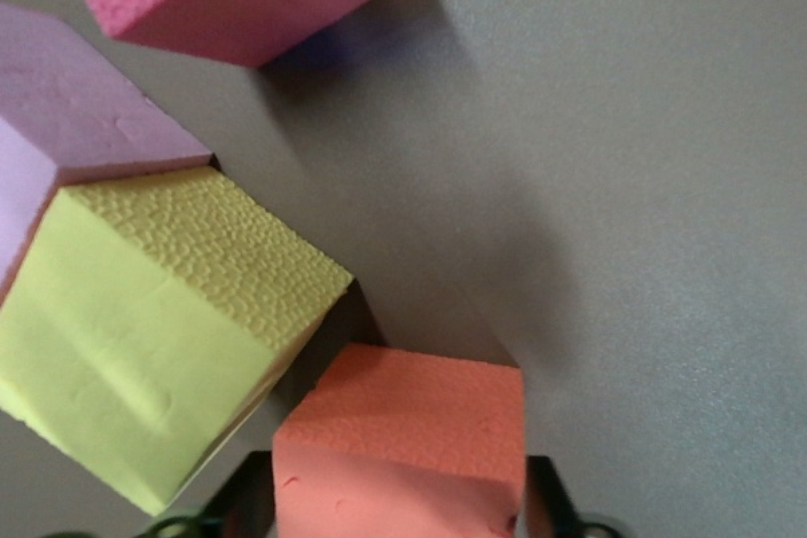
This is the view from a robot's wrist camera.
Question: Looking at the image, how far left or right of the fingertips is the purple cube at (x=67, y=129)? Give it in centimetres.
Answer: left: 7.5

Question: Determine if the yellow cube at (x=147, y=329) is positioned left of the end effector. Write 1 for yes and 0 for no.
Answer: 1

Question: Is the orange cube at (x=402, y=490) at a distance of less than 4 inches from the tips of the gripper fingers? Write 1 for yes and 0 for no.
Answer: 1

